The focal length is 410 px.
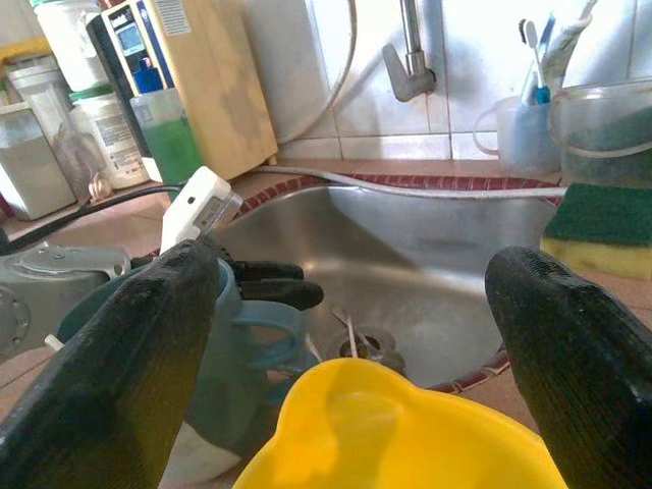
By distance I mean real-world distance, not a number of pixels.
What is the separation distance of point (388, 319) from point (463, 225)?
15.3 centimetres

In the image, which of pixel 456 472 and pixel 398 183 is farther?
pixel 398 183

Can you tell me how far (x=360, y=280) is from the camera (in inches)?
24.51

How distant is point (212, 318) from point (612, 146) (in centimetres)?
37.5

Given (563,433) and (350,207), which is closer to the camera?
(563,433)

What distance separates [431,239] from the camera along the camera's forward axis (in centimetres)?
54.1

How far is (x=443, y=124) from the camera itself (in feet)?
1.797

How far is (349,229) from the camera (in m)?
0.619

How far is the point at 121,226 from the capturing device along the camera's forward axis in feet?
2.002

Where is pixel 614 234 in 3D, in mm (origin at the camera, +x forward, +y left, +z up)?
(278, -196, 3)

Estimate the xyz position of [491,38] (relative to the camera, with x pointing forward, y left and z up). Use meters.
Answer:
(0.465, -0.187, 0.229)

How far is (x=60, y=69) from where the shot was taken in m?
0.791

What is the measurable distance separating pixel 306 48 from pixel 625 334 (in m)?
0.643

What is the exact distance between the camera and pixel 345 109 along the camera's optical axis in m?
0.630

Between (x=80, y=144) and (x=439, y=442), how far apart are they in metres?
0.883

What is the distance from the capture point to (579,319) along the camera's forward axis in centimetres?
6.7

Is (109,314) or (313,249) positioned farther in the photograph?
(313,249)

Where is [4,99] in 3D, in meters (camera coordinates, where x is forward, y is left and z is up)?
(0.799, 0.632, 0.274)

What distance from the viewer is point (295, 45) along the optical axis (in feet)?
2.069

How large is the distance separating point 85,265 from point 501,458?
23.6cm

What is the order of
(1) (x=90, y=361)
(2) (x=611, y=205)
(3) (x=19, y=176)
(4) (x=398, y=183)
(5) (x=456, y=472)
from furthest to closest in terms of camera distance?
(3) (x=19, y=176) → (4) (x=398, y=183) → (2) (x=611, y=205) → (5) (x=456, y=472) → (1) (x=90, y=361)

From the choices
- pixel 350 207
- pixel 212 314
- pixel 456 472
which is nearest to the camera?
pixel 212 314

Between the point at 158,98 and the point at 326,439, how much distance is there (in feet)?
1.558
